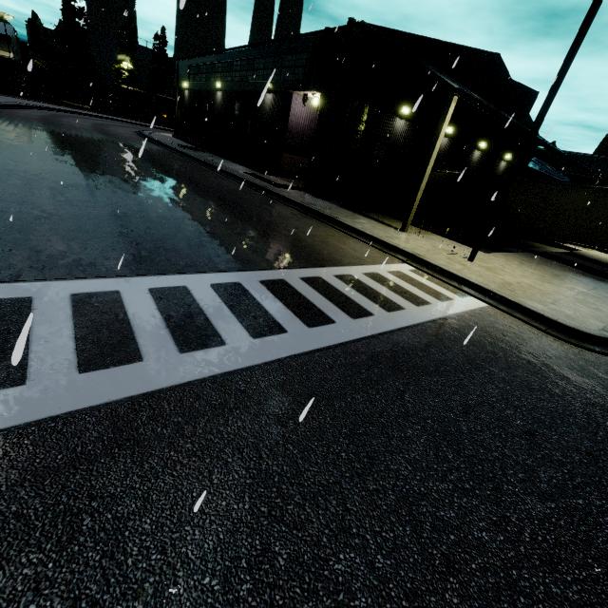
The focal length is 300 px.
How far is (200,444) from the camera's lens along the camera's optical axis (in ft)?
9.41

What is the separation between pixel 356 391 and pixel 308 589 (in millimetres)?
2168

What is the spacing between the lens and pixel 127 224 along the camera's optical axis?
7633 mm

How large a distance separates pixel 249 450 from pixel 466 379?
3.64 meters

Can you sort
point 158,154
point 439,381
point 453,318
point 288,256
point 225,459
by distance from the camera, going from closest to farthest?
point 225,459
point 439,381
point 453,318
point 288,256
point 158,154

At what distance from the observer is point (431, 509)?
2793 mm

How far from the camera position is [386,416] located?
371 centimetres

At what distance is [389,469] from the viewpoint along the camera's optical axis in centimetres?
307

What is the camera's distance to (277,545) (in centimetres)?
228

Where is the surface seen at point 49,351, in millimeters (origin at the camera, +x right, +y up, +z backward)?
(-2893, -546, -3461)

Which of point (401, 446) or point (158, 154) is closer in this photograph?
point (401, 446)

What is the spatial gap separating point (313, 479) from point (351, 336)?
271 cm

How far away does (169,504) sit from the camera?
237cm

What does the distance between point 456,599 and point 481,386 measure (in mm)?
3122

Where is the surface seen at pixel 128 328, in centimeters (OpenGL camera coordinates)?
(-238, -33, -412)

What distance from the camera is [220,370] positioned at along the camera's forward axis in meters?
3.79

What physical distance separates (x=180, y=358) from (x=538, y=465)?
445 cm

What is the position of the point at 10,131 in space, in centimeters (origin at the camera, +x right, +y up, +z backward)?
(-1580, 930, -1639)

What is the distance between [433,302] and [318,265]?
3021mm

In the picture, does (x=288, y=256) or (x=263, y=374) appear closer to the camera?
(x=263, y=374)

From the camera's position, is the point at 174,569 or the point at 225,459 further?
the point at 225,459

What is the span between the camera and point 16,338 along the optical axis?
3.53 meters

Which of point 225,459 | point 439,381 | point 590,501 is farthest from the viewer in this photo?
point 439,381
